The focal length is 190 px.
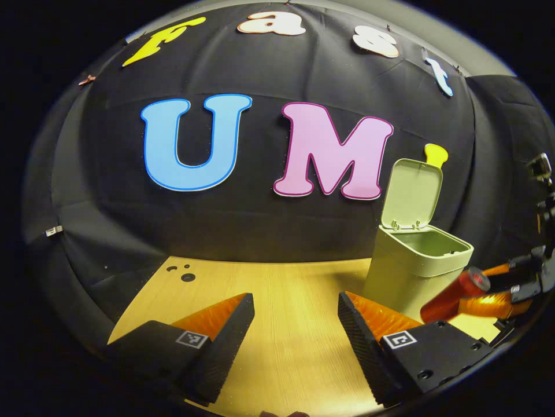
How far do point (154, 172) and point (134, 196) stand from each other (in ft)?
0.425

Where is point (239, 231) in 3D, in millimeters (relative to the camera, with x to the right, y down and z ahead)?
(-124, 85, 582)

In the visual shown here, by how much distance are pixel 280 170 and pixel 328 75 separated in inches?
14.67

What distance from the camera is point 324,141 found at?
0.473m

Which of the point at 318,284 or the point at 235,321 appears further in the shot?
the point at 318,284

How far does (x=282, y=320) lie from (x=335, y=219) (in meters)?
0.388

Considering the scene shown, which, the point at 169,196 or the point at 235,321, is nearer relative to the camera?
the point at 235,321

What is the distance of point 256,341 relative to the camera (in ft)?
1.069

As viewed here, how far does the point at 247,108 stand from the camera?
417 mm

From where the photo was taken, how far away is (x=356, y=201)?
0.558 metres

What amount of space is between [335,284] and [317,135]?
534 mm

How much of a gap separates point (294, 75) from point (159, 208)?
60.7cm

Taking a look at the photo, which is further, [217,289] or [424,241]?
[217,289]

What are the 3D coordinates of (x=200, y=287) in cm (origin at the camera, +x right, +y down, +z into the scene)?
(-25.6, 28.8, 51.8)

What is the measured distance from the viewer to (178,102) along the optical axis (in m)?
0.380

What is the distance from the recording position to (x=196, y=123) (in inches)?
16.41

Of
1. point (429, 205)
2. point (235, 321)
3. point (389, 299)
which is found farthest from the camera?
point (429, 205)

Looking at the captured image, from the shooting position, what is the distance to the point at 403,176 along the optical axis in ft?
1.208

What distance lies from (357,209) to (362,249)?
0.203m

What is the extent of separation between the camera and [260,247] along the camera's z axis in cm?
61.9

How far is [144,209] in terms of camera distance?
1.629 feet

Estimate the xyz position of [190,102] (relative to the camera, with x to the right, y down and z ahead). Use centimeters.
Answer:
(-24.7, -32.8, 39.1)

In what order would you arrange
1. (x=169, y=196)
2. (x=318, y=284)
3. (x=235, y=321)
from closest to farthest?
(x=235, y=321), (x=169, y=196), (x=318, y=284)
